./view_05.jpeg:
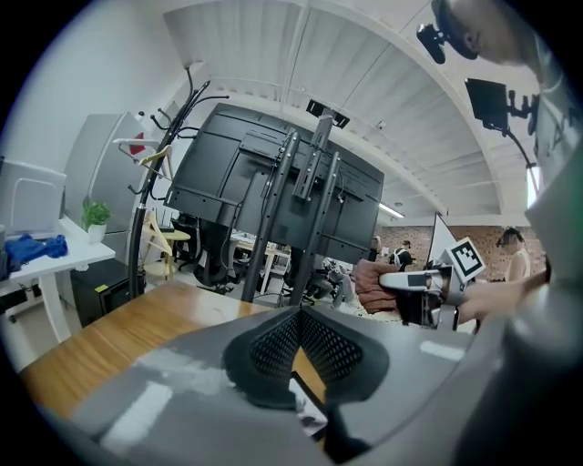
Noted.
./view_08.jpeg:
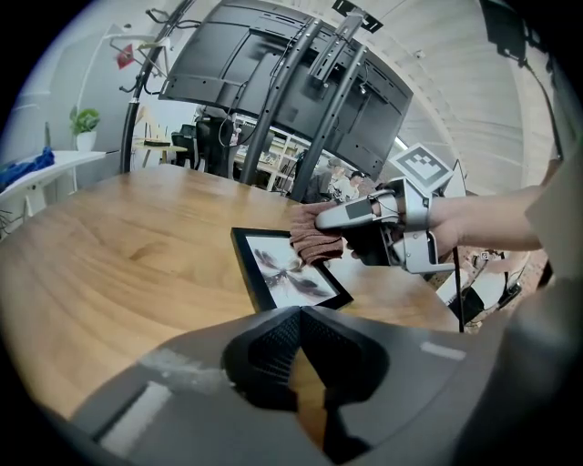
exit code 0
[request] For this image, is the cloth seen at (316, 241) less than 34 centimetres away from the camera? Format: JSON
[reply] {"estimate": true}
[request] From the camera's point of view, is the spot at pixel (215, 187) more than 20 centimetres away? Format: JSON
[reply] {"estimate": true}
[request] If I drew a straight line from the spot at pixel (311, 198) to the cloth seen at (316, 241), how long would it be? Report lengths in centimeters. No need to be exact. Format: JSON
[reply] {"estimate_cm": 184}
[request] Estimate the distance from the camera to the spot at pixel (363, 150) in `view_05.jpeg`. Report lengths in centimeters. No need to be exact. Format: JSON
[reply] {"estimate_cm": 182}
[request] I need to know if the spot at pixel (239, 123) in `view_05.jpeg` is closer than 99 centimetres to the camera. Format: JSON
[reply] {"estimate": true}
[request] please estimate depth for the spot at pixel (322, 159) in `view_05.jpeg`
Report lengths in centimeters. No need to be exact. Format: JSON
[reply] {"estimate_cm": 60}
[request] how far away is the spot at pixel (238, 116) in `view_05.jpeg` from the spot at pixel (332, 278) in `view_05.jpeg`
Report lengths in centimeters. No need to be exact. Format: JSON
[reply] {"estimate_cm": 263}
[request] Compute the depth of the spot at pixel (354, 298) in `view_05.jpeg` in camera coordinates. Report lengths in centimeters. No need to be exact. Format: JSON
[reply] {"estimate_cm": 215}
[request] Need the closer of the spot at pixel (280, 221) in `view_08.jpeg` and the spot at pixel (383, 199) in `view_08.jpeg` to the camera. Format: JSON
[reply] {"estimate": "spot at pixel (383, 199) in `view_08.jpeg`"}
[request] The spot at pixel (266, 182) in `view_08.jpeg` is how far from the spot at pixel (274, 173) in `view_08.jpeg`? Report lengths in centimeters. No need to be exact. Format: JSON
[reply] {"estimate_cm": 94}
